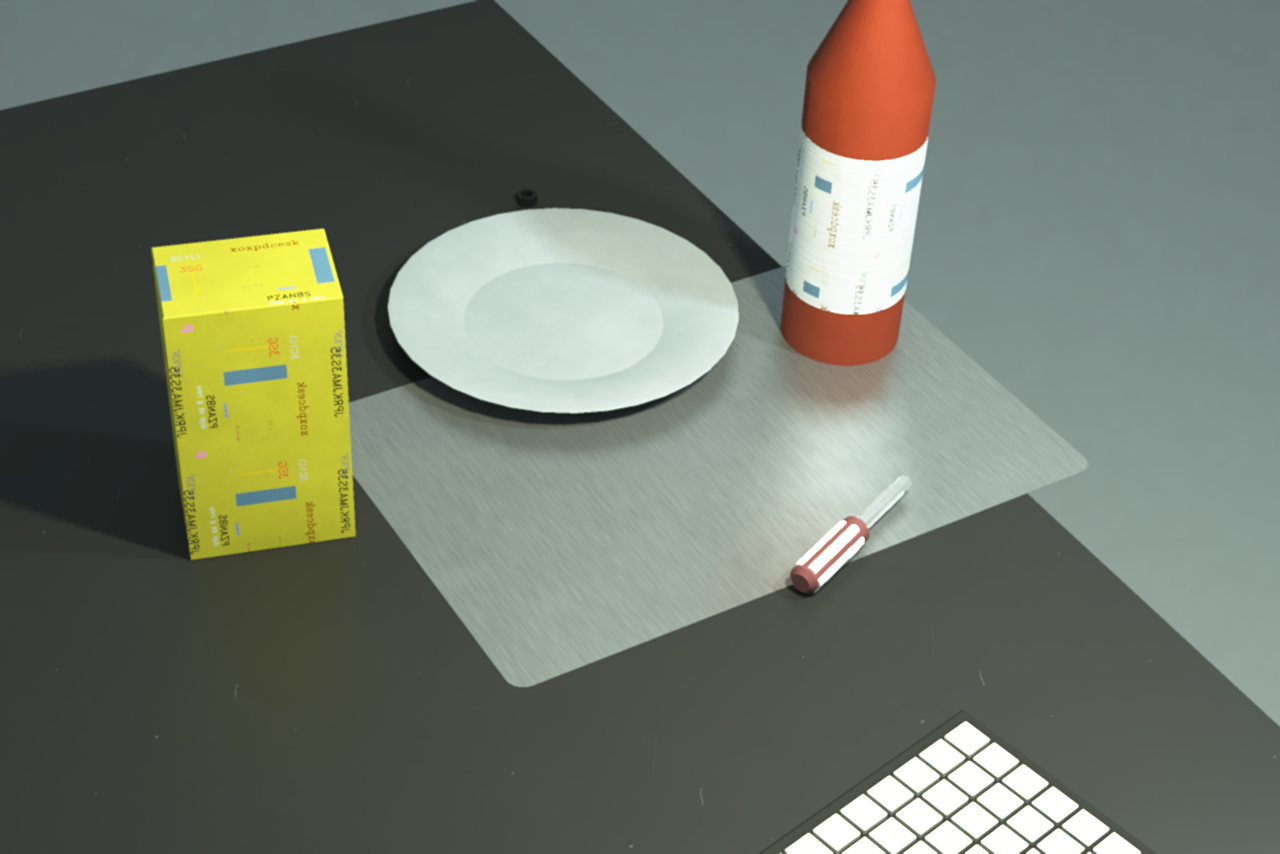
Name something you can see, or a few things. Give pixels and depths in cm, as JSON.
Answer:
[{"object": "plate", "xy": [563, 310], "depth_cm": 138.0}, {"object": "box", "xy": [257, 391], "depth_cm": 112.9}]

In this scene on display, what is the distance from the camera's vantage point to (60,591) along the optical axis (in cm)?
116.6

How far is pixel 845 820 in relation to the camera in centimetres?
104.5

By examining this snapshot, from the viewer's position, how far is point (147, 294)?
1382 millimetres

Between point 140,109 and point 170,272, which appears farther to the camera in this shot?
point 140,109

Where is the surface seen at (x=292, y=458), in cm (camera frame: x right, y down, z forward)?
(-18.7, 1.7, 116.3)

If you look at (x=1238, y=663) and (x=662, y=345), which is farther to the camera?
(x=1238, y=663)

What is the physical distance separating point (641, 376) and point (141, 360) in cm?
30.8

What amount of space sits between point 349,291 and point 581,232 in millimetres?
160

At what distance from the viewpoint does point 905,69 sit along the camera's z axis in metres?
1.236

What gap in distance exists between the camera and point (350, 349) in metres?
1.346

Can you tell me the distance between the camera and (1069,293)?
2.539 meters

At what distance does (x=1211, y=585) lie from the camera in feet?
7.056

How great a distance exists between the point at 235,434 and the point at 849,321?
0.399m

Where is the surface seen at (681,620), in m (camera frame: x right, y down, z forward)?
(0.022, 0.105, 1.168)

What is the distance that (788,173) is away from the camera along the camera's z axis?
8.922ft

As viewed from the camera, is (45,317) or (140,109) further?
(140,109)

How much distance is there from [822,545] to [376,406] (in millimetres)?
292
